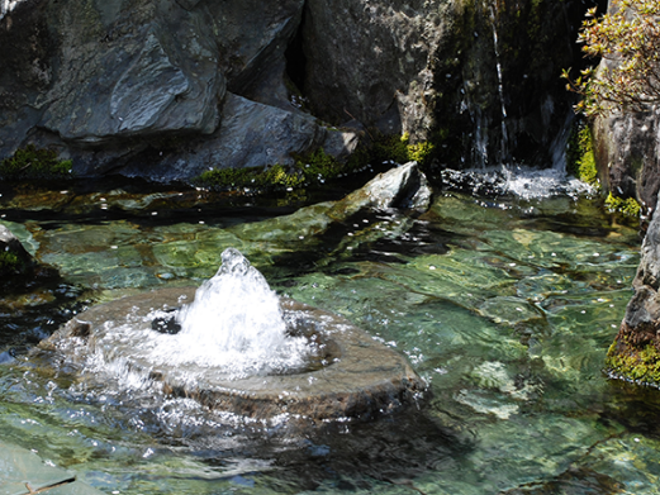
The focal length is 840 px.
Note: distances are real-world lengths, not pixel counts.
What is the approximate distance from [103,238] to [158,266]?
1132mm

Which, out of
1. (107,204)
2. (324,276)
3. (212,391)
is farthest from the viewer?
(107,204)

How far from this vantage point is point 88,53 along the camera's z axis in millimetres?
11603

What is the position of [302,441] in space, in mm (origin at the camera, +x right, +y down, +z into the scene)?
(-168, 1164, 5032)

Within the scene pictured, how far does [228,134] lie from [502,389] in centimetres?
690

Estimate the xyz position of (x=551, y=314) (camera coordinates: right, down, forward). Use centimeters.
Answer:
(190, 58, 736)

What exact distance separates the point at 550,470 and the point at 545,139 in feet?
26.3

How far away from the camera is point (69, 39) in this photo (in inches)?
456

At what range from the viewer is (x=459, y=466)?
4965 mm

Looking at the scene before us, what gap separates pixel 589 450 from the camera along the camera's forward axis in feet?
17.2

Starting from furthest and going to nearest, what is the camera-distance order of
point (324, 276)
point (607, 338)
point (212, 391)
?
point (324, 276) → point (607, 338) → point (212, 391)

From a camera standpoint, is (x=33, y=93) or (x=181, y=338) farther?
(x=33, y=93)

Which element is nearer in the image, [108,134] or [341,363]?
[341,363]

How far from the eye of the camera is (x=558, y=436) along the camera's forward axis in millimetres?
5402

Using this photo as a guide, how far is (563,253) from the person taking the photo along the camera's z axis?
8827mm

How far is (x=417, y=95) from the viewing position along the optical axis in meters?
12.1

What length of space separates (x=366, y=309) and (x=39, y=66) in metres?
6.77

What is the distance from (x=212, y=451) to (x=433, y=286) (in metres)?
3.57

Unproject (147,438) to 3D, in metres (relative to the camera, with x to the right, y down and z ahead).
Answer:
(-1.11, 1.16, 5.05)

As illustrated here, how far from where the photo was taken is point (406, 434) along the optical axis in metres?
5.26

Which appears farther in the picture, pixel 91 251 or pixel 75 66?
pixel 75 66

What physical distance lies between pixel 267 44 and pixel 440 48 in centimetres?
265

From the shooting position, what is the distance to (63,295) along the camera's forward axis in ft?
24.7
